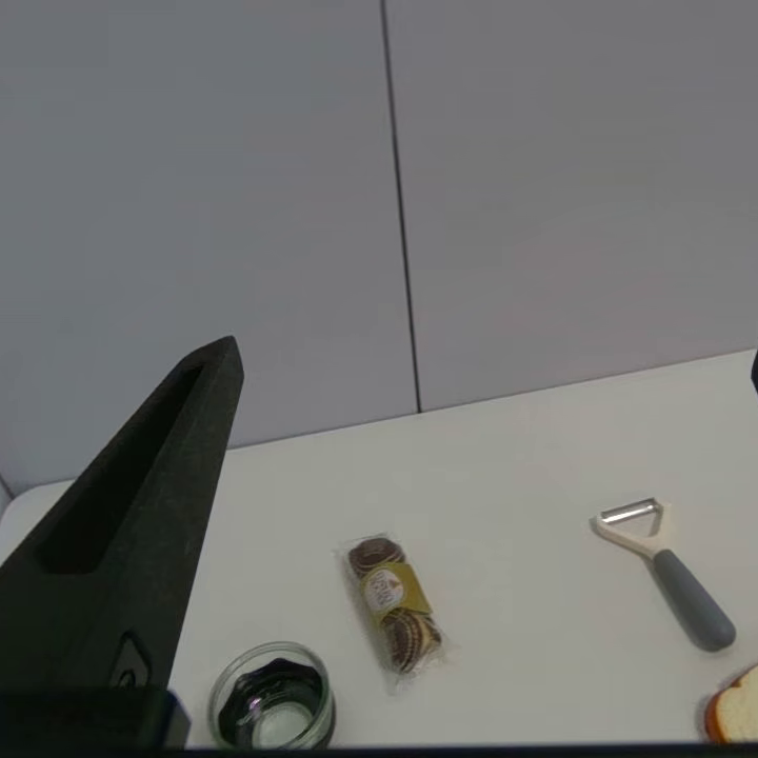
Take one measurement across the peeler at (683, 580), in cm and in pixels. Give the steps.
Actual size ≈ 14.2 cm
Opposite edges: (619, 507), (734, 637)
Apparent size = √((734 - 619)² + (637 - 507)²) = 174 px
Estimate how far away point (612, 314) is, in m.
0.688
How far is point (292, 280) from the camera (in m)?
0.584
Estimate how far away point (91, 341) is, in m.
0.573
